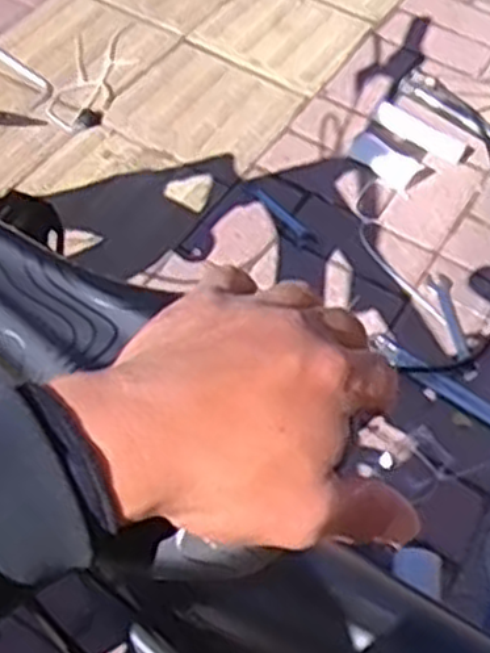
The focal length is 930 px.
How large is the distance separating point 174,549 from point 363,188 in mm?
994

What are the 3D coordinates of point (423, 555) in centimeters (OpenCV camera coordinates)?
(18.5, 23.5, 98.5)

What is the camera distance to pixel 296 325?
1.238 ft

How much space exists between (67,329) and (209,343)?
83 mm

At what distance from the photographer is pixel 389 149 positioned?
1358mm

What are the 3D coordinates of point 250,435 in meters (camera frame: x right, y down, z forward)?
(0.002, 0.040, 0.346)

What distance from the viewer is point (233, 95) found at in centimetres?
141.0

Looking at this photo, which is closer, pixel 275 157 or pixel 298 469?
pixel 298 469

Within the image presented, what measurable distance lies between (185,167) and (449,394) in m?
0.493

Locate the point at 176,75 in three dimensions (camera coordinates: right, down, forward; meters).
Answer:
(-0.107, -0.392, 1.424)

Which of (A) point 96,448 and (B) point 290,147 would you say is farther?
(B) point 290,147

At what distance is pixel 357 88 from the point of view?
143.3 centimetres

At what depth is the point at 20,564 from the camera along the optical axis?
0.312m

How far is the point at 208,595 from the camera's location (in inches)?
22.33

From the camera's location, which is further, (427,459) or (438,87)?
(438,87)

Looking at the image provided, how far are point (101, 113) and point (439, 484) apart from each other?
28.71 inches

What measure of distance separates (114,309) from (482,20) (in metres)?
1.337

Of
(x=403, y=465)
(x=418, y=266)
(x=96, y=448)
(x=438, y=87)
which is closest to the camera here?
(x=96, y=448)

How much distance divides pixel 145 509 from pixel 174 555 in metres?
0.064

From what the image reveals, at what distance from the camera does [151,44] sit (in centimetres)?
145.5

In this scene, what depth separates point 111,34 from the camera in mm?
1460

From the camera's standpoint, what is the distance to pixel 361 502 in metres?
0.375

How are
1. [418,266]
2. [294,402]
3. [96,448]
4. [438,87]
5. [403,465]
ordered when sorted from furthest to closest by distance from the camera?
1. [438,87]
2. [418,266]
3. [403,465]
4. [294,402]
5. [96,448]
